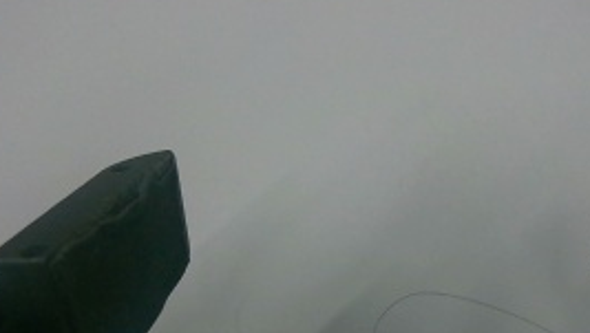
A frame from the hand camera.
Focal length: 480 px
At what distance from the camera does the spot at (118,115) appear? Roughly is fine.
Around 195 mm.
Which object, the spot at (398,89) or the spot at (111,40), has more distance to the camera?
It's the spot at (111,40).
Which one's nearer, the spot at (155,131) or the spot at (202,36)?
The spot at (155,131).
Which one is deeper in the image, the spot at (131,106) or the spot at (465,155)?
My answer is the spot at (131,106).
